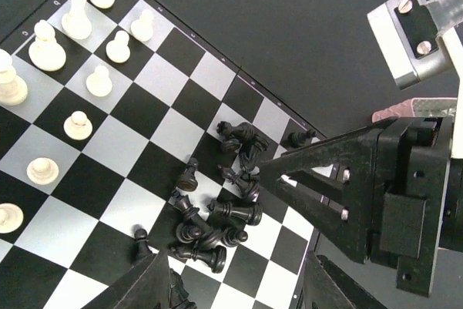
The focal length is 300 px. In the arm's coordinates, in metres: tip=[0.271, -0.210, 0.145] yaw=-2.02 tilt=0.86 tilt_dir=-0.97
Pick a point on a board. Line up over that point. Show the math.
Board: pixel (177, 86)
Where the gripper would land: (146, 258)
Gap right in the image ≈ 0.012 m
Gap up in the image ≈ 0.127 m
Image right, in the arm's axes = (cos(yaw), sin(yaw)) = (cos(-2.02), sin(-2.02)) = (-0.434, -0.901)
Image up, in the arm's axes = (-sin(yaw), cos(yaw)) = (0.901, -0.434)
Move = gap right × image right + gap up × image up = 0.012 × (-0.434, -0.901) + 0.127 × (0.901, -0.434) = (0.109, -0.066) m
Target = tip + move = (0.271, -0.210) + (0.109, -0.066) = (0.380, -0.276) m
Length of the move = √(0.109² + (-0.066)²) = 0.127 m
Lined up before the move (within 0.02 m)? 0.127 ≥ 0.02, so no
